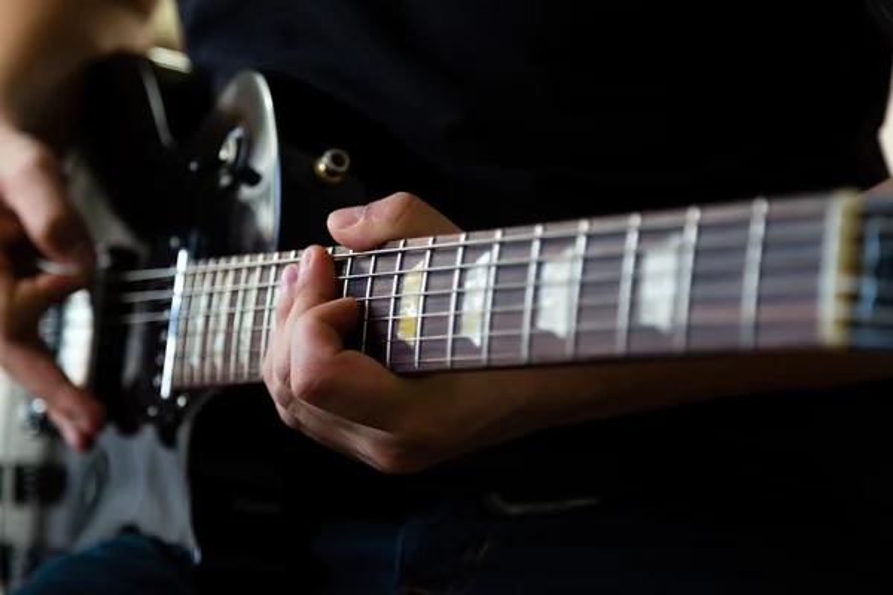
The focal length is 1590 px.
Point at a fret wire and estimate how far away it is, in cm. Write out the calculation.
Pixel: (174, 327)
Edge pixels: (164, 397), (183, 250)
Apparent size = √((183 - 164)² + (397 - 250)²) = 148 px
Physical size ≈ 6.1 cm
Distance = focal length · physical size / apparent size = 1590 · 6.1 / 148 = 65.5 cm
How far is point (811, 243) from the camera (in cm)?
39.5
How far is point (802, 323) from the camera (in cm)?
39.5
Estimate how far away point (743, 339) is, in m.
0.405
